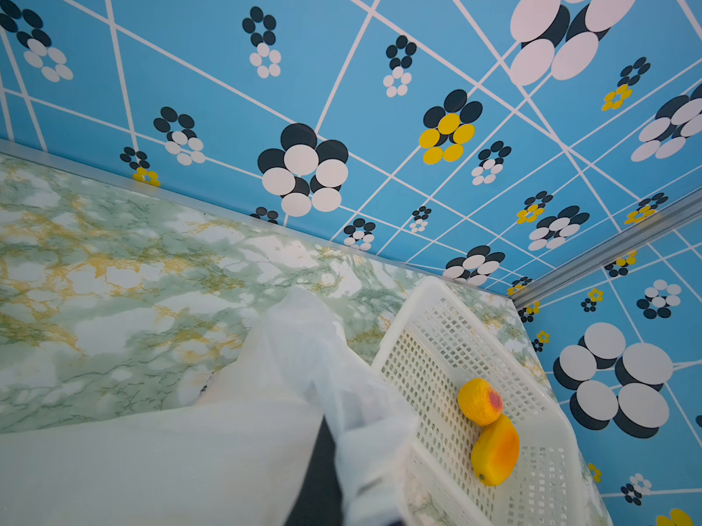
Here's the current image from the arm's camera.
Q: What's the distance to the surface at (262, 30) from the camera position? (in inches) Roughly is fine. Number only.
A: 13
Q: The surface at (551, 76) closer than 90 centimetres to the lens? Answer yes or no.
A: Yes
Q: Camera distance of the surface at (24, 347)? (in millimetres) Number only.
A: 284
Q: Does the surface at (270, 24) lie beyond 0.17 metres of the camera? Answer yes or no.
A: Yes
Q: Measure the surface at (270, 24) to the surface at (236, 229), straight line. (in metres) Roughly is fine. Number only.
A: 0.28
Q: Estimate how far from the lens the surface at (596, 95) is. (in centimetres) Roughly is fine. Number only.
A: 44
